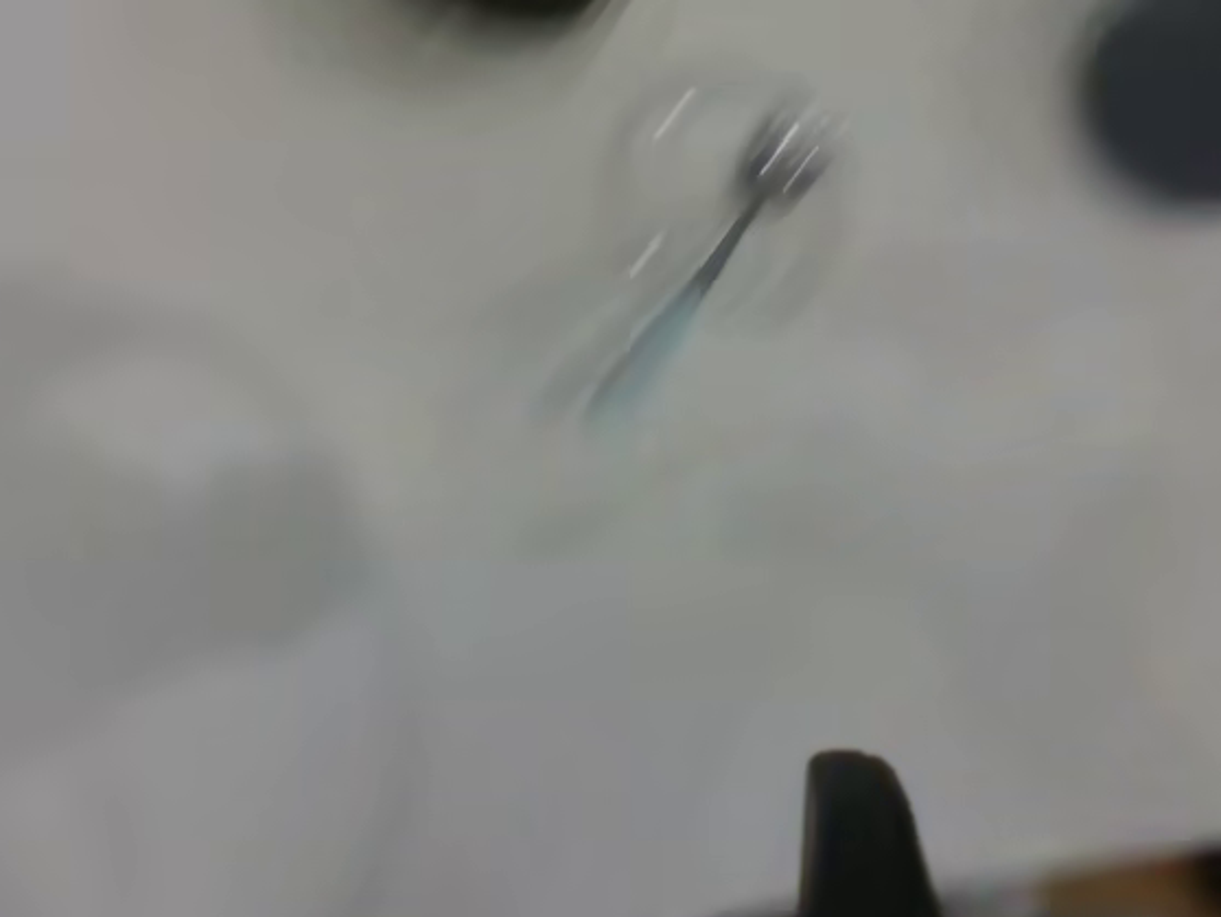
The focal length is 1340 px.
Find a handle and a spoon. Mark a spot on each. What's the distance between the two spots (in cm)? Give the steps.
Handle: at (618, 392), depth ≈ 46.2 cm
Spoon: at (788, 154), depth ≈ 48.1 cm
Offset in the image plane ≈ 10.6 cm
Depth offset = 48.1 − 46.2 = 1.9 cm
Distance = √(offset in the image plane² + depth offset²) = √(10.6² + 1.9²) = 10.8 cm
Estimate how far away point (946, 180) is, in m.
0.51
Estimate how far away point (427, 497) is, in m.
0.44
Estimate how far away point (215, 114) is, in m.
0.41
